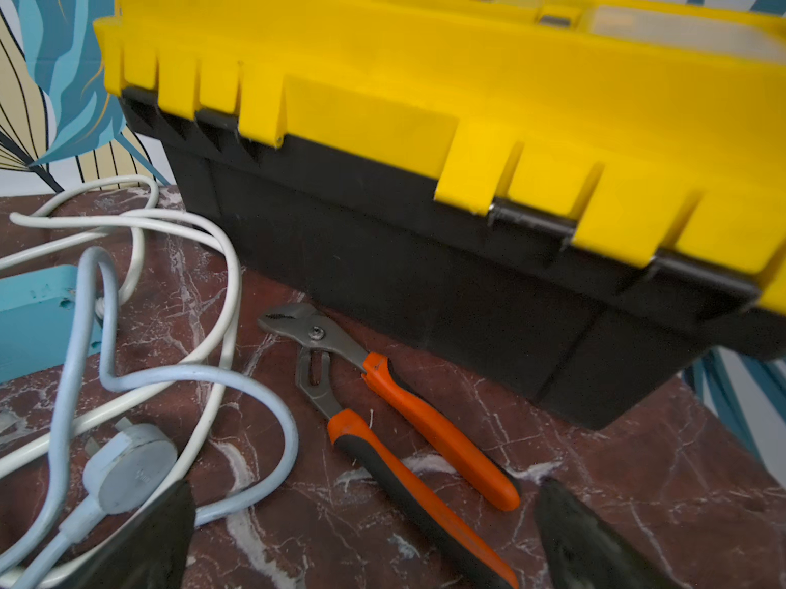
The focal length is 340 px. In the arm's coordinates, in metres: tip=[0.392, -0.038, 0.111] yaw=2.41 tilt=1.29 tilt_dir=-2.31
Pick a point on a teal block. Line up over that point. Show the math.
Teal block: at (6, 321)
Spot straight below the gripper: (354, 579)
Error right in the image: about -0.205 m
Error up in the image: about 0.100 m
Image right, in the arm's axes = (cos(yaw), sin(yaw)) = (cos(2.41), sin(2.41)) = (-0.744, 0.668)
Image up, in the arm's axes = (-sin(yaw), cos(yaw)) = (-0.668, -0.744)
Move = error right * image right + error up * image up = -0.205 * (-0.744, 0.668) + 0.100 * (-0.668, -0.744) = (0.086, -0.211) m
Target = tip + move = (0.392, -0.038) + (0.086, -0.211) = (0.478, -0.249) m
Distance to move = sqrt(0.086^2 + (-0.211)^2) = 0.228 m
Lined up before the move (within 0.02 m)? 0.228 >= 0.02, so no
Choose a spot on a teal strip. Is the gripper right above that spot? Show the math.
Teal strip: at (719, 382)
Spot straight below the gripper: (354, 579)
Error right in the image: about 0.265 m
Error up in the image: about 0.114 m
Image right, in the arm's axes = (cos(yaw), sin(yaw)) = (cos(2.41), sin(2.41)) = (-0.744, 0.668)
Image up, in the arm's axes = (-sin(yaw), cos(yaw)) = (-0.668, -0.744)
Move = error right * image right + error up * image up = 0.265 * (-0.744, 0.668) + 0.114 * (-0.668, -0.744) = (-0.273, 0.092) m
Target = tip + move = (0.392, -0.038) + (-0.273, 0.092) = (0.119, 0.054) m
Distance to move = sqrt((-0.273)^2 + 0.092^2) = 0.288 m
Lined up (within 0.02 m)? 0.288 >= 0.02, so no
